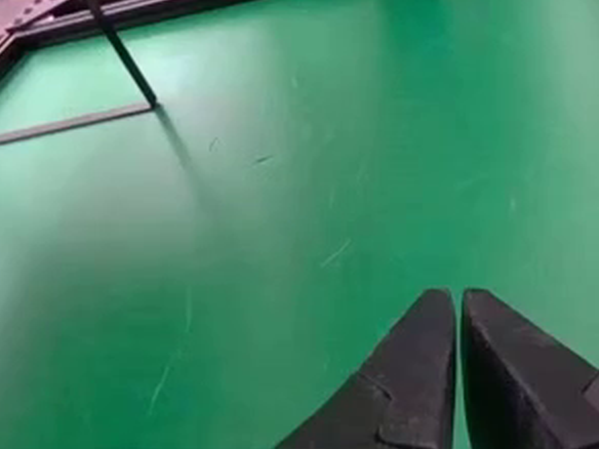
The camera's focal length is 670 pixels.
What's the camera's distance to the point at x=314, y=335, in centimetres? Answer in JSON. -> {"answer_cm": 28.6}
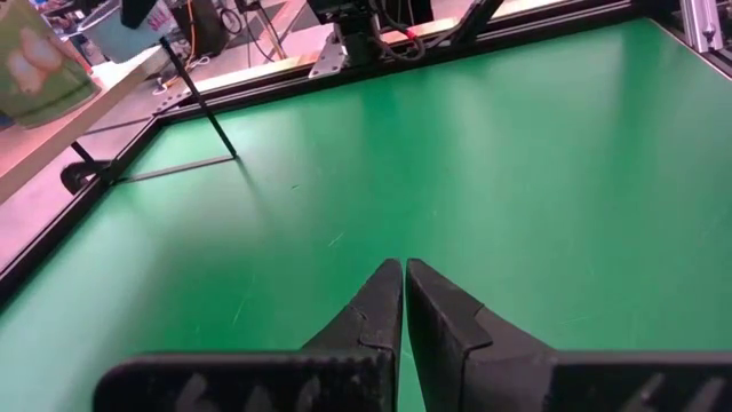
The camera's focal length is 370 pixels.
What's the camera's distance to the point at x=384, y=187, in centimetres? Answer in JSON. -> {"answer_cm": 34.5}
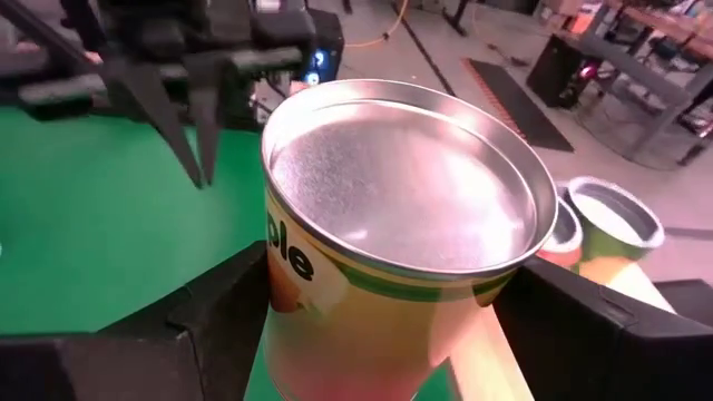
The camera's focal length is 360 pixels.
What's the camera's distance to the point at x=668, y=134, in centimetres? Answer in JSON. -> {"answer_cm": 317.3}
